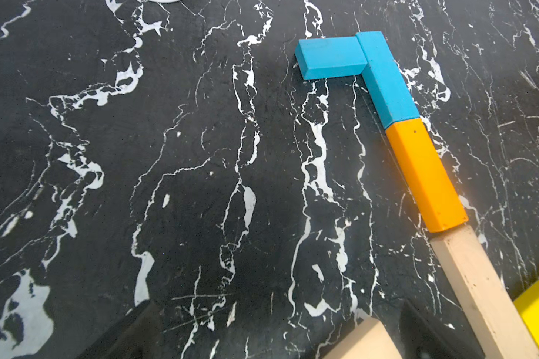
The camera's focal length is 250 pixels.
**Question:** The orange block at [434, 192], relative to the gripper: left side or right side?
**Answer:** right

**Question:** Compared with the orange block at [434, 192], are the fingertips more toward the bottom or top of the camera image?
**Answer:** Bottom.

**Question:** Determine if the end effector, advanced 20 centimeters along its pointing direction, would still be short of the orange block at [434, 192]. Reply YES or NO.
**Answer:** NO.

